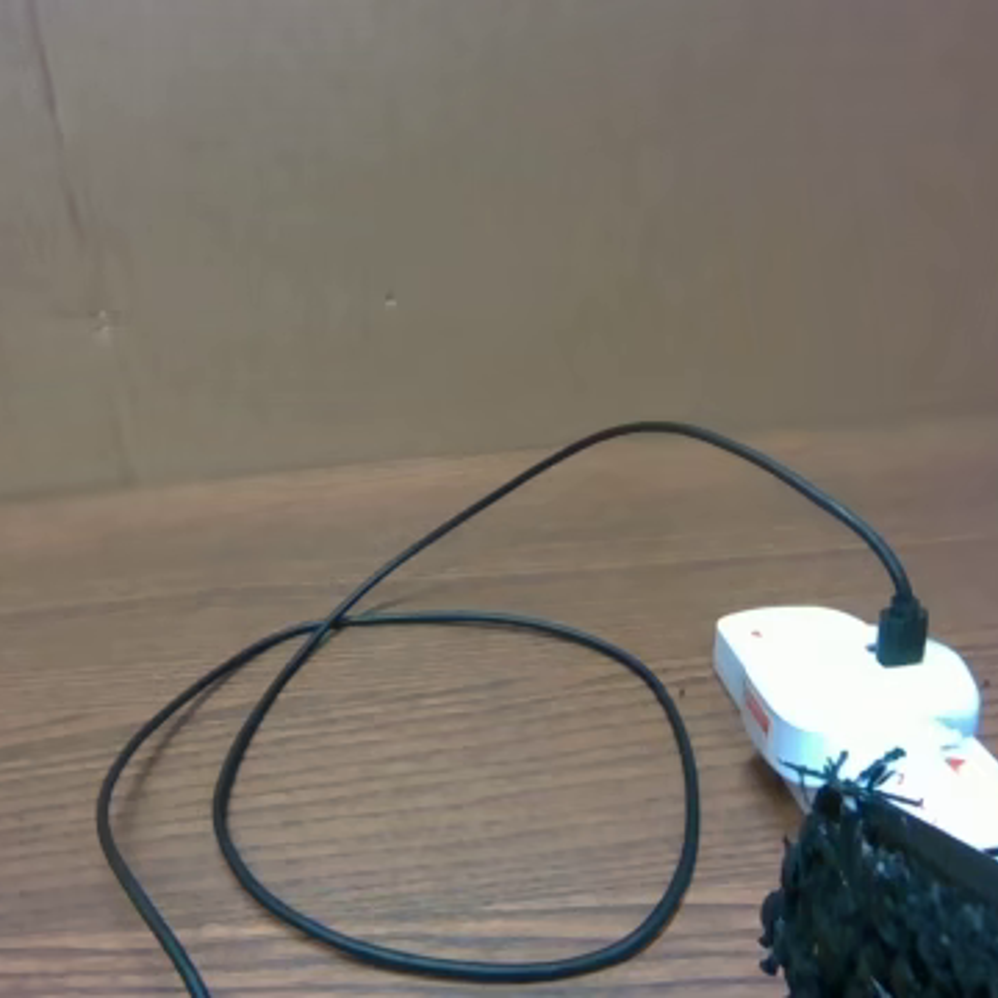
* **side offset the strip at (860, 697) (inches):** right: 6
* **fingertips to the strip at (860, 697) along approach axis (inches):** 7
